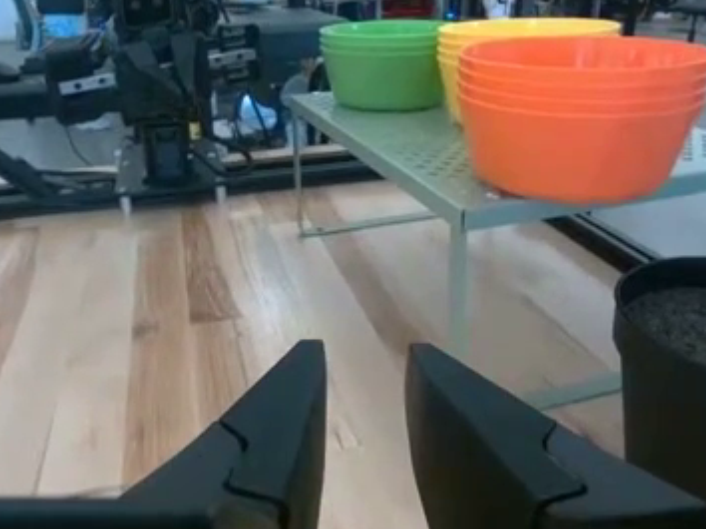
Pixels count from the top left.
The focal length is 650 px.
- Distance of the orange bowl @ x=555, y=158 from the gripper fingertips in metres?
= 0.226
- Distance of the green bowl @ x=383, y=82 from the gripper fingertips in metres?
= 0.419
